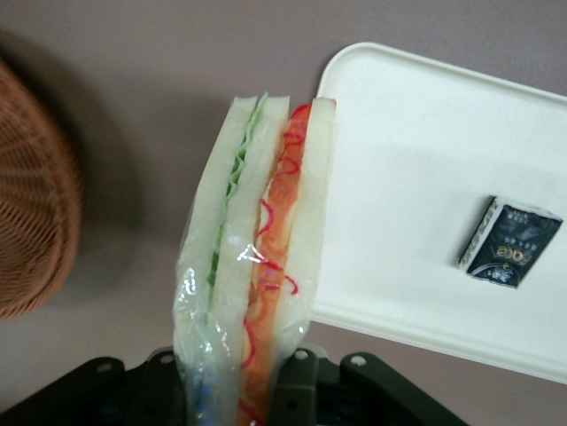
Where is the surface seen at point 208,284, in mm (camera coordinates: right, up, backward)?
(-27, -23, -118)

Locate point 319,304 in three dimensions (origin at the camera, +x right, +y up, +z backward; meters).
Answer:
(0.036, -0.094, -0.373)

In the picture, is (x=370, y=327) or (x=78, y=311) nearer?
(x=370, y=327)

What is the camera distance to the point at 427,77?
28.1cm

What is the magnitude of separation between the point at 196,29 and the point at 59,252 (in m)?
0.23

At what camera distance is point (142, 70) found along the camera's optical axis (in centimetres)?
29.8

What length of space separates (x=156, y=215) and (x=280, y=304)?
27.0 cm

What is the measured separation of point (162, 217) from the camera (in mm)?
351

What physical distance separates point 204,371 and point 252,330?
0.02 metres

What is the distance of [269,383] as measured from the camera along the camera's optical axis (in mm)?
107

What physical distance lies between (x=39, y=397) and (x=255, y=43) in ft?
0.90

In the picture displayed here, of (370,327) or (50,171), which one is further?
(370,327)

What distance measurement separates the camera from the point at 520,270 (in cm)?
31.0

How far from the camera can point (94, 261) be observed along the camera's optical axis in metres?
0.38

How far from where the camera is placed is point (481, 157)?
0.988 ft

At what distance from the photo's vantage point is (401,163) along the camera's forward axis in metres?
0.31

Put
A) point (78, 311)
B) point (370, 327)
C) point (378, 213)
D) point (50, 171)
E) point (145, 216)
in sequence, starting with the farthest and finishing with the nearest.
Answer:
point (78, 311) → point (370, 327) → point (145, 216) → point (378, 213) → point (50, 171)
